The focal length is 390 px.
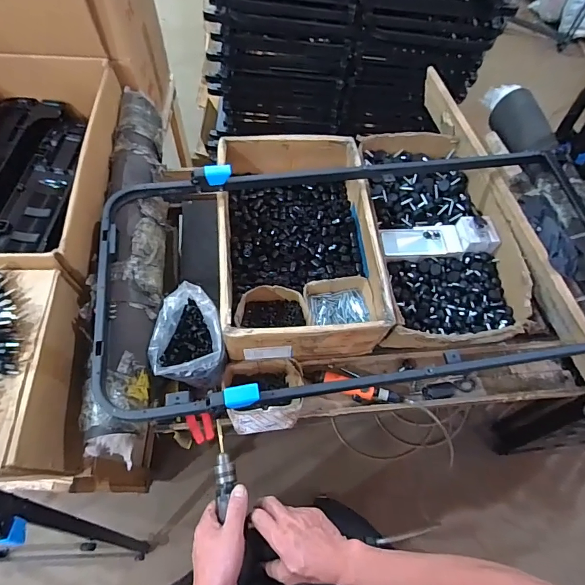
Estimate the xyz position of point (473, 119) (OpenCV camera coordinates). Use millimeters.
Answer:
(576, -549, 1249)

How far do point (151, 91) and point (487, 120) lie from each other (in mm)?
1006

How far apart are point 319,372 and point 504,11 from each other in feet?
4.595

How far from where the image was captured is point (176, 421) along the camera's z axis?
850 mm

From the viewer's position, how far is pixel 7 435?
0.593 m

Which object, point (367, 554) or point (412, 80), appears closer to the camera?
point (367, 554)

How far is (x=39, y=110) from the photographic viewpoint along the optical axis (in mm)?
1033

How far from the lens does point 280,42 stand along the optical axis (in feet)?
4.936

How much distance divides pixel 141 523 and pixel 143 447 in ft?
0.797

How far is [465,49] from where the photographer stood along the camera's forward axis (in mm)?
1582

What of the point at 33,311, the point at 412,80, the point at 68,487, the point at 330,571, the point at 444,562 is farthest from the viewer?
the point at 412,80

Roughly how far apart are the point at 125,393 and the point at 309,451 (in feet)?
3.206

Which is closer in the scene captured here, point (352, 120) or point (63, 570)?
point (63, 570)

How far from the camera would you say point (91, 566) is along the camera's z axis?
50.34 inches

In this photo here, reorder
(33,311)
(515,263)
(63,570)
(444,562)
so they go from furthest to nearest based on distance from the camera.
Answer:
1. (63,570)
2. (515,263)
3. (33,311)
4. (444,562)

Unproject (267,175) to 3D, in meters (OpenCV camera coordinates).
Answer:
(-0.062, -0.292, 0.982)

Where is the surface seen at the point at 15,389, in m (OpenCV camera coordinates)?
(-0.444, 0.156, 0.630)

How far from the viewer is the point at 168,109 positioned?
1353 mm

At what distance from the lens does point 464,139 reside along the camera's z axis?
107.7cm

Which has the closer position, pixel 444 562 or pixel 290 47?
pixel 444 562

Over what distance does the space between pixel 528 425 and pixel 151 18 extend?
178.8 cm

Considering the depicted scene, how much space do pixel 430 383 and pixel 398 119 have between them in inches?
62.35

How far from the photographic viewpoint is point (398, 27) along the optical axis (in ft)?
4.864
